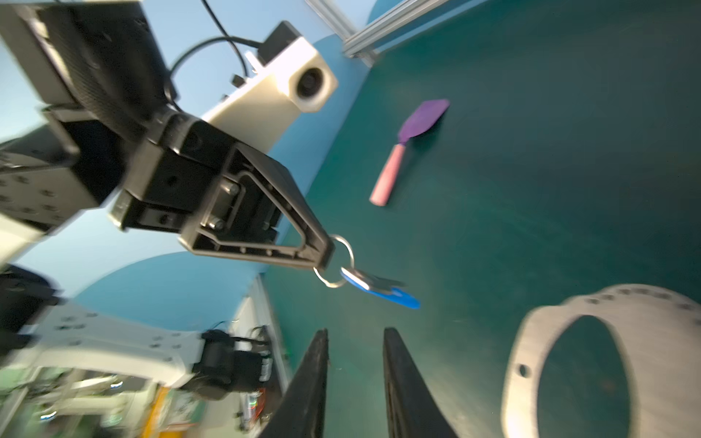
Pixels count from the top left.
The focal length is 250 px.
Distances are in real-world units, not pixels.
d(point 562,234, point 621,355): 9 centimeters
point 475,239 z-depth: 28 centimeters
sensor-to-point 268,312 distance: 59 centimeters
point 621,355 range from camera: 17 centimeters
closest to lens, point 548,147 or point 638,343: point 638,343
